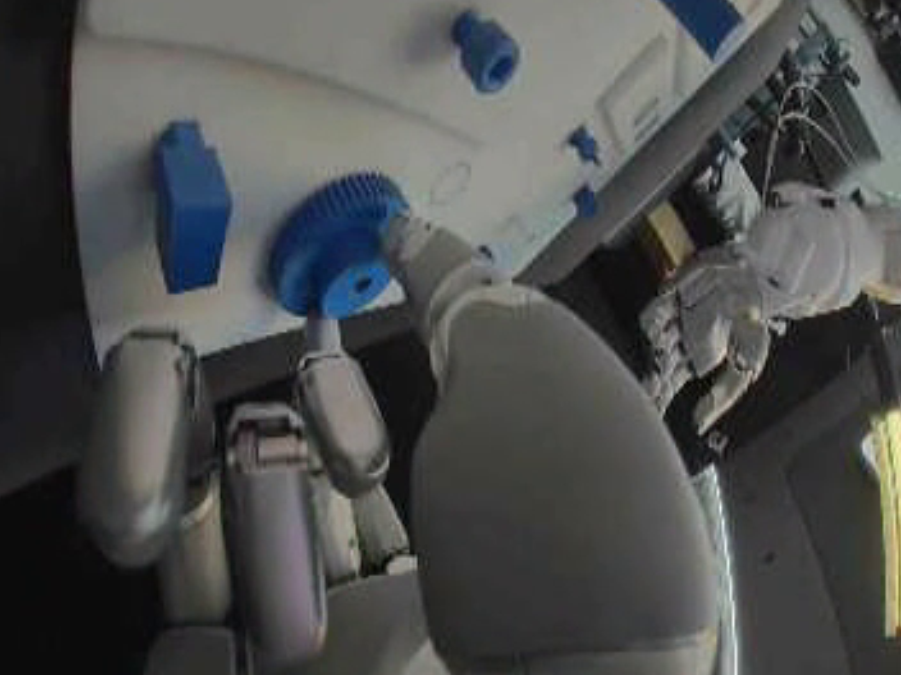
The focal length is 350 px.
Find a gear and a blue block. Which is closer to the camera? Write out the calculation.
Gear: pixel (339, 246), depth ≈ 11.7 cm
Blue block: pixel (195, 205), depth ≈ 5.5 cm
Depths: 5.5 < 11.7
Answer: blue block
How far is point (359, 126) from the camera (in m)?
0.098
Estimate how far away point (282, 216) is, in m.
0.109
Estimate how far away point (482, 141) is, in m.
0.139
